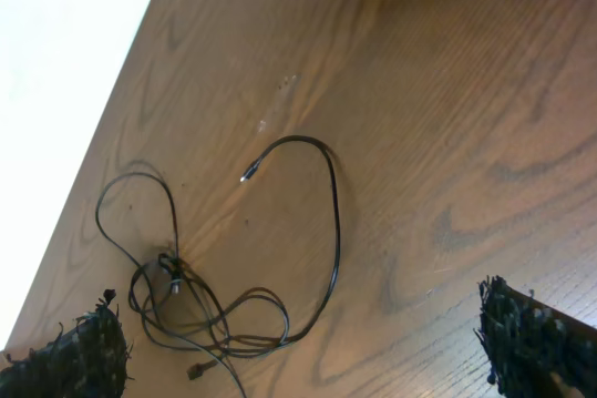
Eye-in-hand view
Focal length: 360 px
### How far past the fingertips, in the pointing direction, is the small tight kink @ x=254, y=346?
~29 centimeters

### Find the gripper displacement, left-right and up-down in the camera view, that aligns it with the small tight kink @ x=254, y=346.
left: 5 centimeters and down: 32 centimeters

